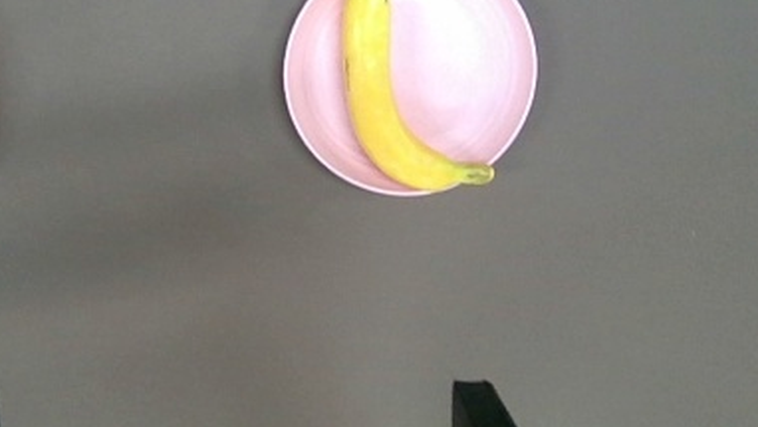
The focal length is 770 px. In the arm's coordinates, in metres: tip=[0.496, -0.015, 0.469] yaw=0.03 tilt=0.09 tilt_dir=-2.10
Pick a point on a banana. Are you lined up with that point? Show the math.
Banana: pixel (387, 142)
Going straight down, the gripper lands at: (285, 80)
Gap right in the picture: about 0.079 m
Gap up in the picture: about -0.045 m
Picture right, in the arm's axes = (cos(yaw), sin(yaw)) = (cos(0.03), sin(0.03)) = (1.000, 0.030)
Picture up, in the arm's axes = (-sin(yaw), cos(yaw)) = (-0.030, 1.000)
Move = gap right * picture right + gap up * picture up = 0.079 * (1.000, 0.030) + (-0.045) * (-0.030, 1.000) = (0.080, -0.043) m
Target = tip + move = (0.496, -0.015) + (0.080, -0.043) = (0.576, -0.058) m
Length of the move = sqrt(0.080^2 + (-0.043)^2) = 0.091 m
Lined up (within 0.02 m)? 0.091 >= 0.02, so no
